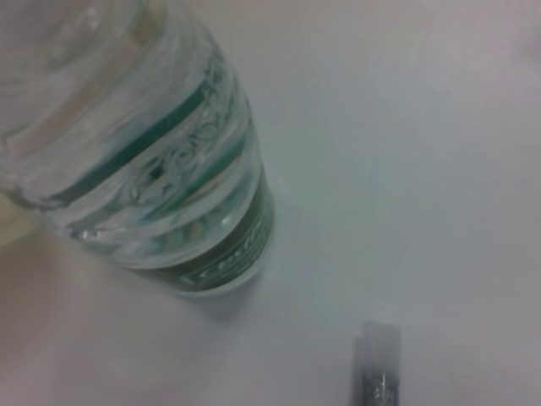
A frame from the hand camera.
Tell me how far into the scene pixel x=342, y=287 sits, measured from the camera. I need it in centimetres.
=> about 21.8 centimetres
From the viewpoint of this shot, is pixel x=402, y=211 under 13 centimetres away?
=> no
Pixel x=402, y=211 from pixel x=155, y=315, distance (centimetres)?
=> about 11.6 centimetres
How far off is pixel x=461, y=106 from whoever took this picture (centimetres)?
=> about 23.2 centimetres
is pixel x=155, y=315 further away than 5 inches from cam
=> yes
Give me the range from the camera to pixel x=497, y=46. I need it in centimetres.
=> about 23.8 centimetres
